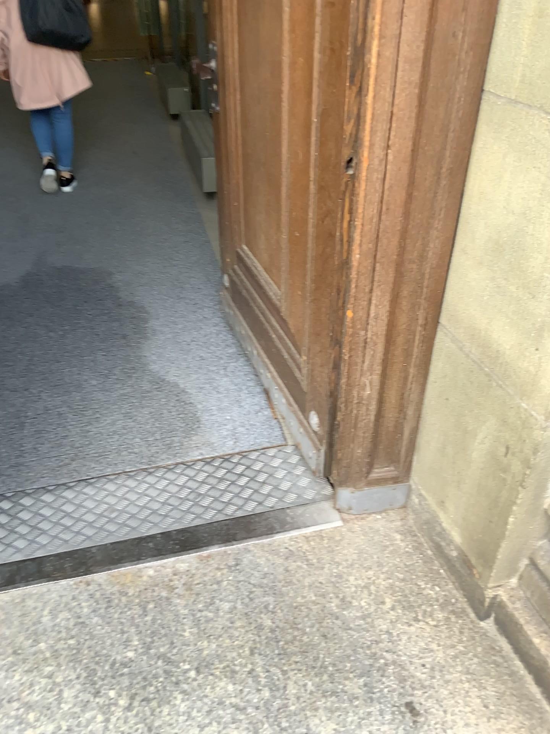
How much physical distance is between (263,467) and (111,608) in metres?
0.64

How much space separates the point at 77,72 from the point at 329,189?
2.86 metres

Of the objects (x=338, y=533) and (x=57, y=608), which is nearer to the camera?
(x=57, y=608)

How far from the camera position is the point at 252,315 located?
85.4 inches

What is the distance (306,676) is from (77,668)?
527 millimetres

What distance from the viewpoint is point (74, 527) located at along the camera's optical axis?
175 cm

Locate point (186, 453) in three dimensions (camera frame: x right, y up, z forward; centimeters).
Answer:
(-30, -30, 204)

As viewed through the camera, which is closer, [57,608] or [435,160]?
[435,160]

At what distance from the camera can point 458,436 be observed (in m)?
1.42

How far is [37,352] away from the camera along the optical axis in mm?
2549

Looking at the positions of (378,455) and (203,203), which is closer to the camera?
(378,455)

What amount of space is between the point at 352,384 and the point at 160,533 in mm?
708

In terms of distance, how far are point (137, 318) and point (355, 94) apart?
1.81 meters

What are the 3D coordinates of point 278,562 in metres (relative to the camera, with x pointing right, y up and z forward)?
(0.00, -0.53, 1.63)

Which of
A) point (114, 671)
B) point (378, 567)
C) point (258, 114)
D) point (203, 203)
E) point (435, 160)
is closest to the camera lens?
point (435, 160)

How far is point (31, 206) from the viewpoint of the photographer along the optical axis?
388 centimetres

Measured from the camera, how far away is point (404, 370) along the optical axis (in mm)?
1516

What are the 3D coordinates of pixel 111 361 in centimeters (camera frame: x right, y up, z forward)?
(-68, 1, 249)

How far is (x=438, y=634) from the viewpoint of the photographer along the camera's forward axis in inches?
57.8

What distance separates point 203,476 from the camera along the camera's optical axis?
1939mm

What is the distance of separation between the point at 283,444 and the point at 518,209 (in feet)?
3.92

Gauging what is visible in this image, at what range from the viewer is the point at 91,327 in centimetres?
271

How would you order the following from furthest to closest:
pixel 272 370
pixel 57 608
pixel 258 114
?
pixel 272 370, pixel 258 114, pixel 57 608
